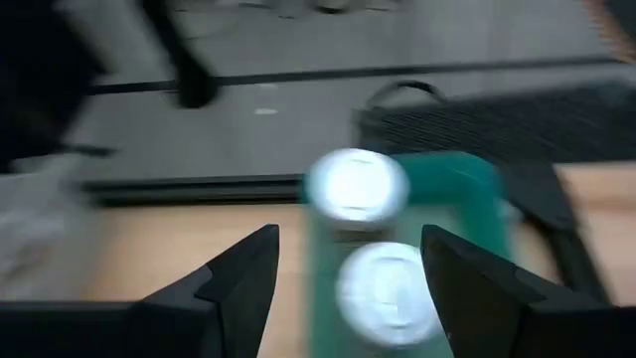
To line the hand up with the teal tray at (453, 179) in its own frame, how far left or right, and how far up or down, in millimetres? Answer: Right by 89 mm, down by 29 mm
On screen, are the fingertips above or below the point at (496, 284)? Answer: Above
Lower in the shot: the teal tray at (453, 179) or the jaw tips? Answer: The jaw tips
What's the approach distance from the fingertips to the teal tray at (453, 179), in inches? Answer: Approx. 5 in
